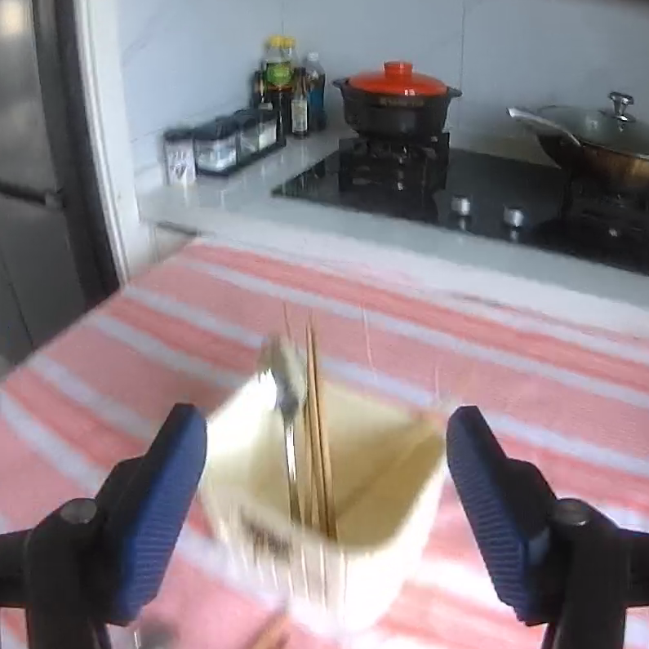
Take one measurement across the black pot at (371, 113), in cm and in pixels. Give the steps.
Real size ≈ 19.7 cm
Edges: (343, 106), (447, 115)
Apparent size = √((447 - 343)² + (115 - 106)²) = 104 px
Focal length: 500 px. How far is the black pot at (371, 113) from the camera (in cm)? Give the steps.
Distance = focal length · real size / apparent size = 500 · 19.7 / 104 = 94.7 cm
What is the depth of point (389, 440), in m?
0.360
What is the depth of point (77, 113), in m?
0.788
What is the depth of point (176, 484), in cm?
9.8
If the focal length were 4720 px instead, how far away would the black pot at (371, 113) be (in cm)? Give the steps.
Distance = focal length · real size / apparent size = 4720 · 19.7 / 104 = 894.1 cm
